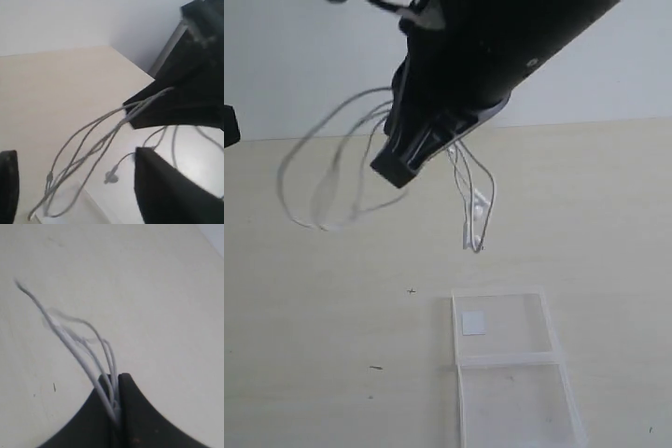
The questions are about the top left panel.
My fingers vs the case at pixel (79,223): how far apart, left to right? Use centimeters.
Right: 0.9 cm.
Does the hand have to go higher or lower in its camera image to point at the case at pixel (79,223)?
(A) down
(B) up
(A)
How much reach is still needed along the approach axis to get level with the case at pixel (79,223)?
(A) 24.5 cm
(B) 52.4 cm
(A)
